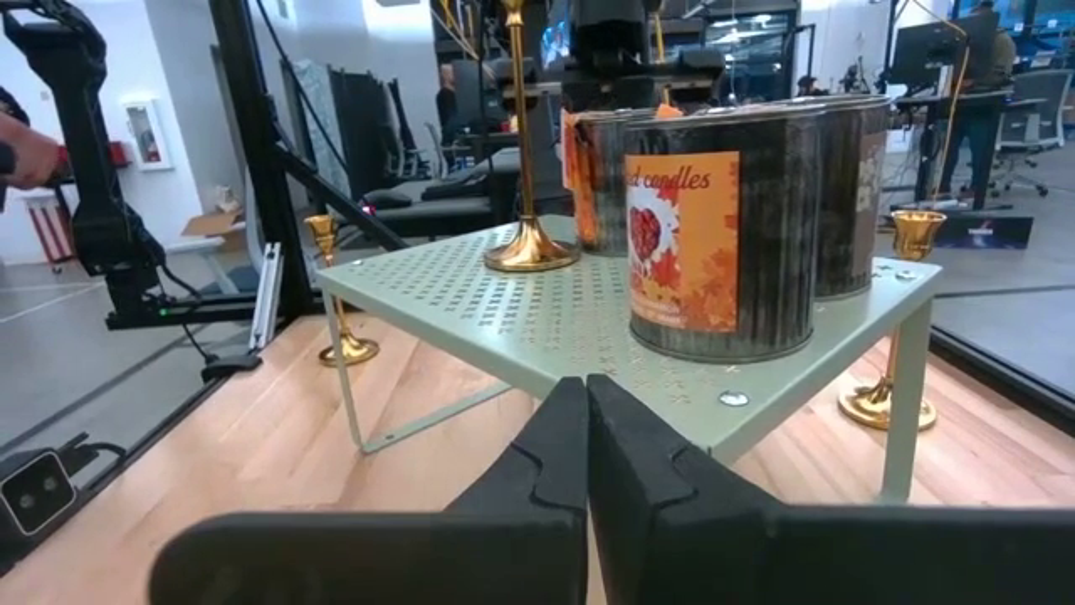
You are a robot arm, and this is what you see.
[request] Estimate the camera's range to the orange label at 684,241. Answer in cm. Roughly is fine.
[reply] 20 cm.
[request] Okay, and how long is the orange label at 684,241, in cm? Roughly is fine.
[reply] 6 cm.
